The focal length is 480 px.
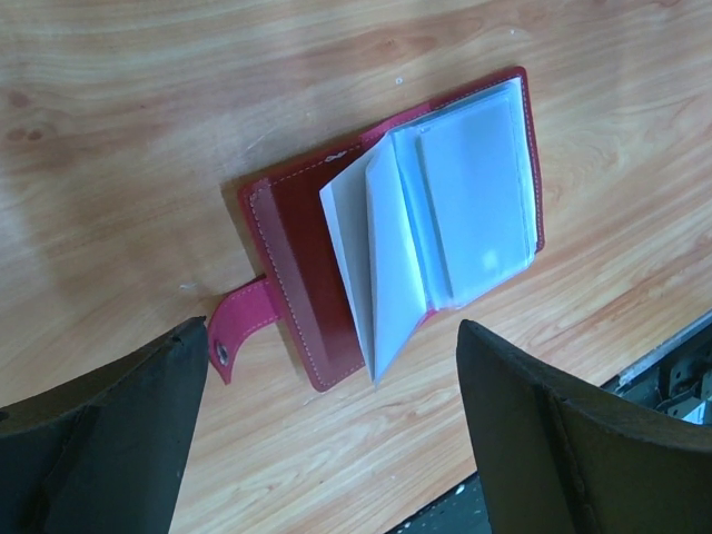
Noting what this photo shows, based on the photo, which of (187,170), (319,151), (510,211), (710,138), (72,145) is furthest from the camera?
(710,138)

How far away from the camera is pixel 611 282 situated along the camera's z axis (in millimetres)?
335

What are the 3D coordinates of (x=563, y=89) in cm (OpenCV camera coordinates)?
(11.1, -9.6, 26.3)

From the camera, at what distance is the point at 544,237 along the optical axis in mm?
282

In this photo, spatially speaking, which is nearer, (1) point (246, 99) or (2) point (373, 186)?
(1) point (246, 99)

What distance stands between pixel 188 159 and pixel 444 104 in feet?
0.391

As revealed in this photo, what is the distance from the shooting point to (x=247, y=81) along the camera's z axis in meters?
0.181

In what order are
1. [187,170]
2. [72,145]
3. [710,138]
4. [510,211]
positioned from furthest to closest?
[710,138] > [510,211] > [187,170] > [72,145]

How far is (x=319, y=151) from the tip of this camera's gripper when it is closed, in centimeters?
8.6

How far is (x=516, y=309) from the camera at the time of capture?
0.295 meters

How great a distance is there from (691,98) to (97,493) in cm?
38.8

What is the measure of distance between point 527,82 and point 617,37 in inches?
2.97

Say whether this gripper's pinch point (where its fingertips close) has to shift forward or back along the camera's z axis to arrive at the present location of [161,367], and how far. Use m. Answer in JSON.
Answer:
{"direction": "back", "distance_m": 0.045}

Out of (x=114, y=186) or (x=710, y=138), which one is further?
(x=710, y=138)

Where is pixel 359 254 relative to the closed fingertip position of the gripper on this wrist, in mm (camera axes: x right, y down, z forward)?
(9, -24, 48)

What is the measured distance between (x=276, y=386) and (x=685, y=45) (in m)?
0.319

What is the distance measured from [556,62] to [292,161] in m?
0.157

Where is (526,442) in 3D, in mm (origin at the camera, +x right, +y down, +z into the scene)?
(34, 35, 95)

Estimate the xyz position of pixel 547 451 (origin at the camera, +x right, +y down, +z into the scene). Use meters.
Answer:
(0.034, 0.033, 0.086)

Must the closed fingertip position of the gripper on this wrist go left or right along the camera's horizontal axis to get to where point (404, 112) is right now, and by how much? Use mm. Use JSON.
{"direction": "right", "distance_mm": 29}

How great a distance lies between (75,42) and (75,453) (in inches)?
5.46

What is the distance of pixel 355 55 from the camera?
0.200 meters

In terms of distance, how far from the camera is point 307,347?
21.3 centimetres

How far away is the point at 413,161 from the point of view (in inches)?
8.47

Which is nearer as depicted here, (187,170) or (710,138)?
(187,170)

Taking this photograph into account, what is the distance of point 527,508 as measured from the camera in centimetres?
9.5

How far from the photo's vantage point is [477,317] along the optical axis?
27.9 cm
